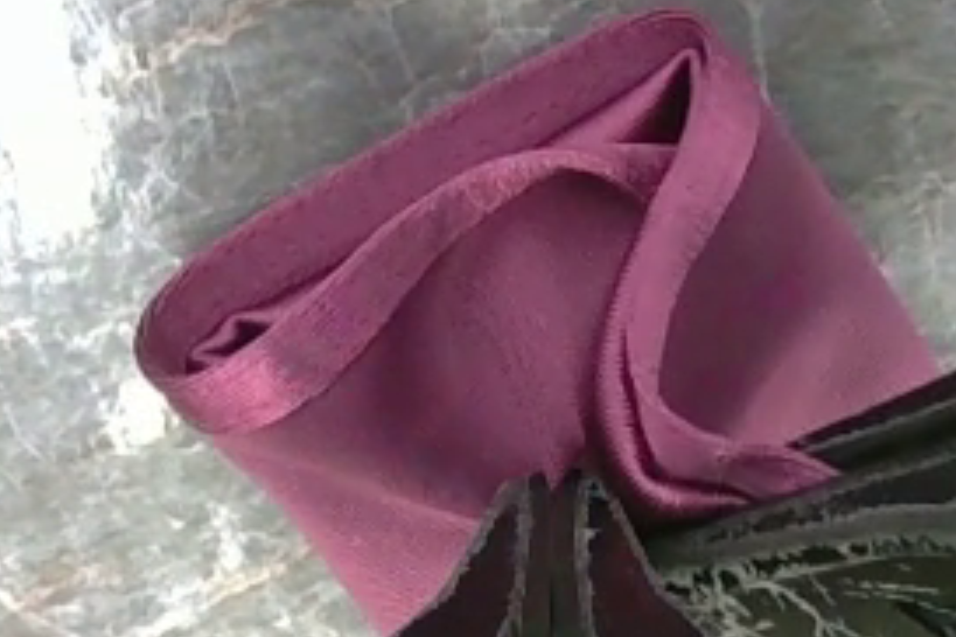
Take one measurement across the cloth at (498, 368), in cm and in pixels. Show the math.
Actual size: about 7.2 cm
Edges: (275, 495), (823, 185)
Apparent size = sqrt((823 - 275)^2 + (495 - 185)^2) = 630 px
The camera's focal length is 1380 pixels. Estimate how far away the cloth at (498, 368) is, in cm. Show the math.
Depth = focal length * actual size / apparent size = 1380 * 7.2 / 630 = 15.8 cm
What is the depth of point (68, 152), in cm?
15.7
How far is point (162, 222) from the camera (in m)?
0.163
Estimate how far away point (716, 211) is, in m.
0.148
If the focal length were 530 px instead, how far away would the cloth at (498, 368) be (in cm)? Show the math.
Depth = focal length * actual size / apparent size = 530 * 7.2 / 630 = 6.1 cm
